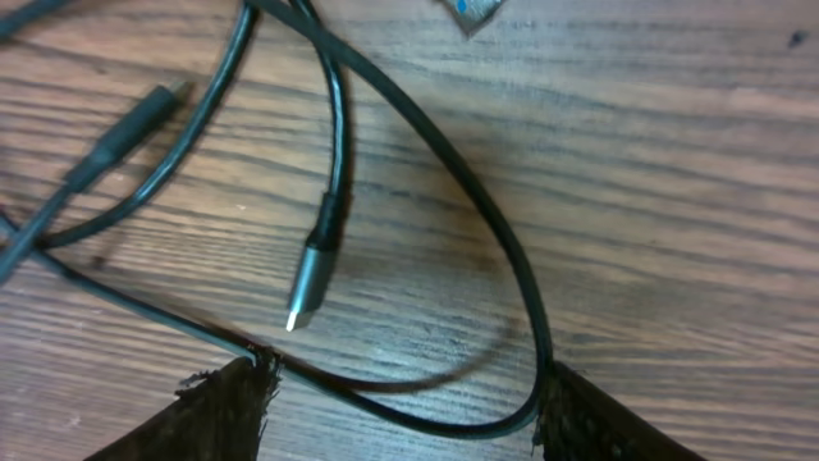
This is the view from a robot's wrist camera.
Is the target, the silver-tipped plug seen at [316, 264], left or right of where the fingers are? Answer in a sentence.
To line up with the silver-tipped plug seen at [316, 264], the gripper must shift left.
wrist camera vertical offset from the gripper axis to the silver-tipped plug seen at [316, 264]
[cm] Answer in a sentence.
In the gripper frame, the vertical correction needed to align with the silver-tipped plug seen at [316, 264] is 1.0 centimeters up.
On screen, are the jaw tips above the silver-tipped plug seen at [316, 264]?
No.
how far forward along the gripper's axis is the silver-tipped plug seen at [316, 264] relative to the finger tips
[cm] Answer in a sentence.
Moving straight along its axis, the tool tip reaches the level of the silver-tipped plug seen at [316, 264] after 3.6 centimeters.
